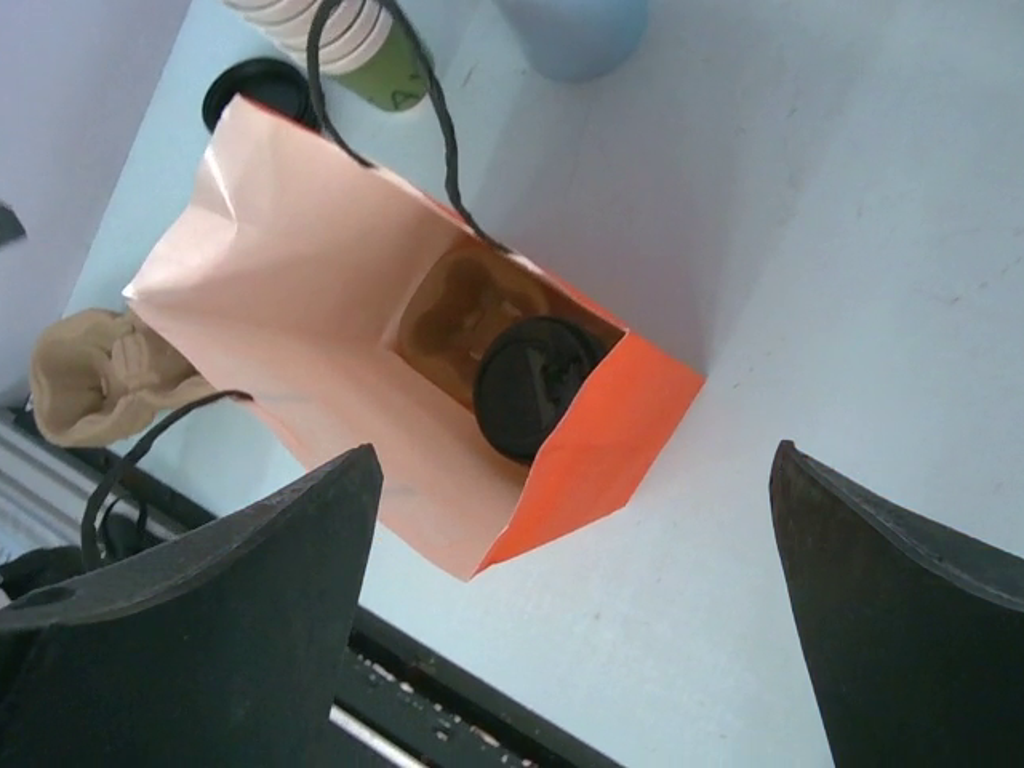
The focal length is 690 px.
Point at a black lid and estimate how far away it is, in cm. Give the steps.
Position in the image: (543, 356)
Opposite edges: (486, 439), (567, 320)
Apparent size = sqrt((567 - 486)^2 + (439 - 320)^2) = 144 px
Real size ≈ 8.5 cm
Distance from the camera = focal length * real size / apparent size = 690 * 8.5 / 144 = 40.7 cm
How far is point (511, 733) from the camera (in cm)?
52.3
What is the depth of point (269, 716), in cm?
9.5
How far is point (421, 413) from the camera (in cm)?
42.8
